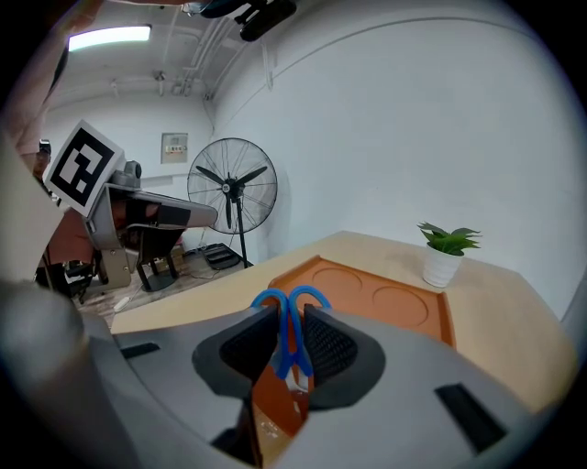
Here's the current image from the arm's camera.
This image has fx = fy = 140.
orange container visible? Yes.
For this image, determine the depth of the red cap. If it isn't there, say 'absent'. absent
Find the distance between the surface at (355,239) and the surface at (317,188). ~41.8cm.
So how far away from us is the surface at (357,308) in this picture? ~16.6cm.
